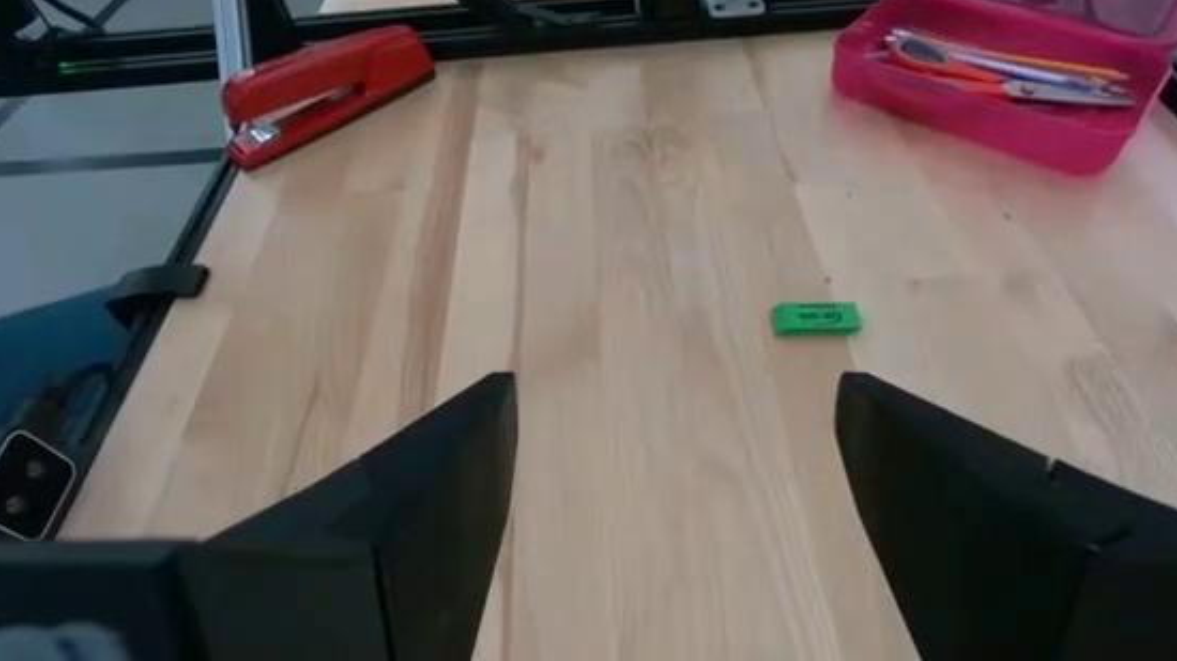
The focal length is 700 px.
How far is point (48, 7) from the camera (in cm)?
65.3
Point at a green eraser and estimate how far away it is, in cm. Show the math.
Location: (799, 317)
Endpoints: (771, 320), (859, 316)
Span in pixels = sqrt((859 - 771)**2 + (320 - 316)**2) = 88 px
Actual span ~ 5.0 cm
Depth = focal length * actual span / span in pixels = 700 * 5.0 / 88 = 39.8 cm
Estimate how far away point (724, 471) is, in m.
0.345
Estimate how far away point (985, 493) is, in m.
0.070
